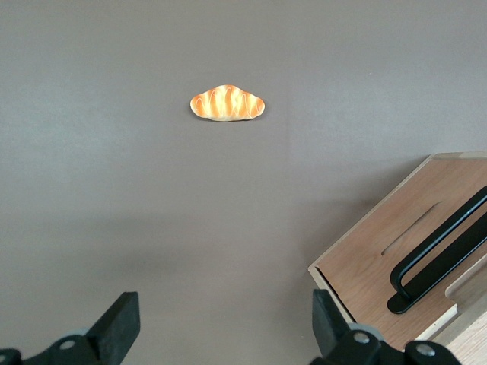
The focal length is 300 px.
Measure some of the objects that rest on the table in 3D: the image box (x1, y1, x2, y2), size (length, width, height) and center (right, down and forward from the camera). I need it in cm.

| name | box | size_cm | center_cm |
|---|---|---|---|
| toy croissant | [190, 84, 265, 122] | [12.9, 6.0, 2.2] | [-2.9, -14.2, 53.8] |

